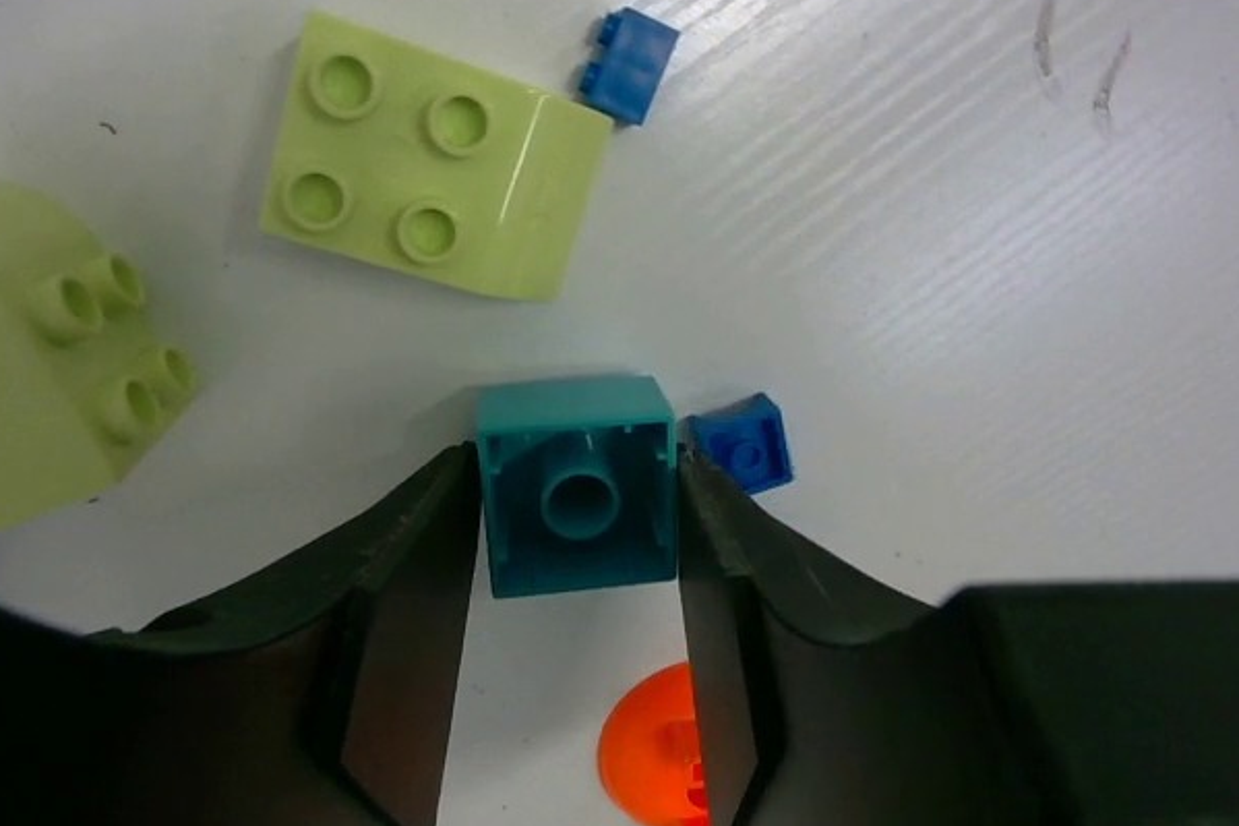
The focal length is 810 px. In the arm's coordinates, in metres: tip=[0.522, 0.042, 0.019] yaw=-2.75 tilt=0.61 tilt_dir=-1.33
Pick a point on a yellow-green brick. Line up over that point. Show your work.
Yellow-green brick: at (433, 168)
Spot straight below the gripper: (573, 468)
Error right in the image ≈ -0.020 m
Error up in the image ≈ 0.054 m
Image right, in the arm's axes = (cos(yaw), sin(yaw)) = (cos(-2.75), sin(-2.75)) = (-0.924, -0.382)
Image up, in the arm's axes = (-sin(yaw), cos(yaw)) = (0.382, -0.924)
Move = error right * image right + error up * image up = -0.020 * (-0.924, -0.382) + 0.054 * (0.382, -0.924) = (0.039, -0.042) m
Target = tip + move = (0.522, 0.042) + (0.039, -0.042) = (0.561, 0.000) m
Length of the move = sqrt(0.039^2 + (-0.042)^2) = 0.057 m
Already lined up (within 0.02 m)? 0.057 >= 0.02, so no
